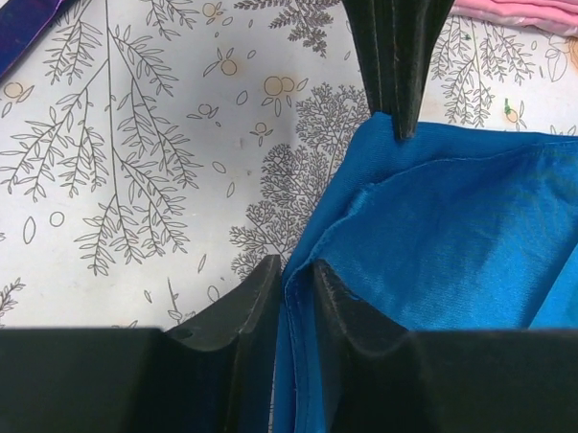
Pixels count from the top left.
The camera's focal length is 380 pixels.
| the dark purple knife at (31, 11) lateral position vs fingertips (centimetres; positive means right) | -12.2 |
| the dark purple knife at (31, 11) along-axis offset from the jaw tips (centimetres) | 10.1 |
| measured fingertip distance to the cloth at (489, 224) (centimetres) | 11.0 |
